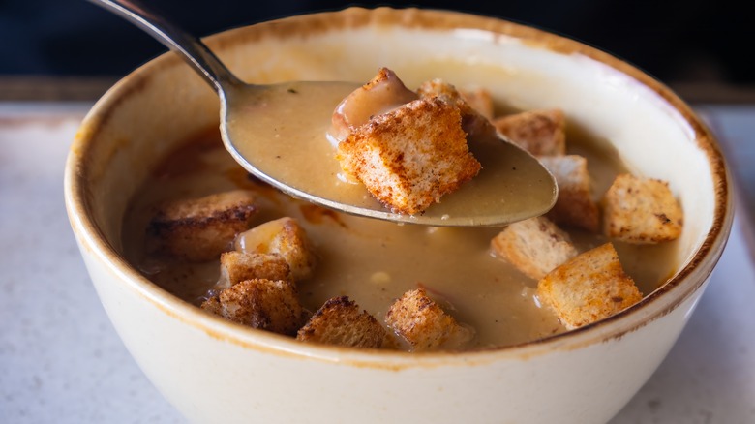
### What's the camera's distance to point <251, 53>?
0.300 m

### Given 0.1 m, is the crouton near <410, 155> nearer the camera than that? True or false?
false

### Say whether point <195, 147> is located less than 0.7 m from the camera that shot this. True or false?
true

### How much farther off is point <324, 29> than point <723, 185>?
0.055 m

